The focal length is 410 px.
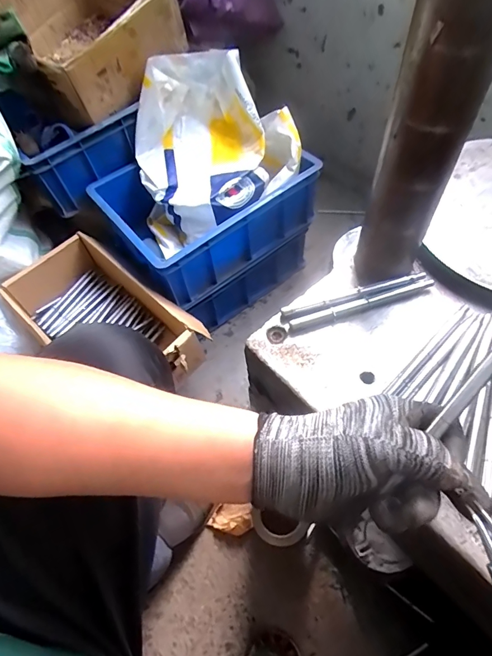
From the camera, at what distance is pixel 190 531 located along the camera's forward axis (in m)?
0.70

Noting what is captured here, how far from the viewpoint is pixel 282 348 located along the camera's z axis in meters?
0.43

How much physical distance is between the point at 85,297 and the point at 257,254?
384 millimetres

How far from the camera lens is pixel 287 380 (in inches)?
16.11

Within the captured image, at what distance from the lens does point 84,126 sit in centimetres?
76.0

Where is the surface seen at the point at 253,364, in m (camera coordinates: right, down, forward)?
(0.009, 0.042, 0.471)

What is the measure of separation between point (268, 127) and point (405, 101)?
22.42 inches

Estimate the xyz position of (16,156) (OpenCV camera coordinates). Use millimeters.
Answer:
(-403, -302, 716)

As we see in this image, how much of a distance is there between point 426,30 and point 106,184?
707 millimetres

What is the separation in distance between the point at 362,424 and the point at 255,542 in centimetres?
56.5

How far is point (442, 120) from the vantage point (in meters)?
0.31

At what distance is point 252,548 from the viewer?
71.5cm

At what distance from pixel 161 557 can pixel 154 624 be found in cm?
11.9

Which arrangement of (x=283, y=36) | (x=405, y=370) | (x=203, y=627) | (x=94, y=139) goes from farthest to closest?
(x=283, y=36)
(x=94, y=139)
(x=203, y=627)
(x=405, y=370)

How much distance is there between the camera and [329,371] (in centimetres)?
41.2

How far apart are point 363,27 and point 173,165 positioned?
0.54m

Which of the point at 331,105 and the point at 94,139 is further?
the point at 331,105

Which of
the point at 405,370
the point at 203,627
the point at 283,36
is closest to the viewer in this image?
the point at 405,370

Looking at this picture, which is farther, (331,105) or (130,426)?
(331,105)

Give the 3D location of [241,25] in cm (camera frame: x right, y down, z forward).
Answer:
(-1.0, -71.0, 95.6)

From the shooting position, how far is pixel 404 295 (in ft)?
1.45

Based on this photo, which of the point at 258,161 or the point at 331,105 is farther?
the point at 331,105

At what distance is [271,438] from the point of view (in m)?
0.27
